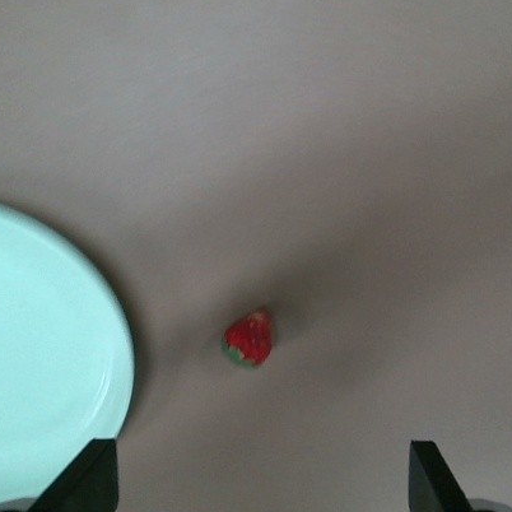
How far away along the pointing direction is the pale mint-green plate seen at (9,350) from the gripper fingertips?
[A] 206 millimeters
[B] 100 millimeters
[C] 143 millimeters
C

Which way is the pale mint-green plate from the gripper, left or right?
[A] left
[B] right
A

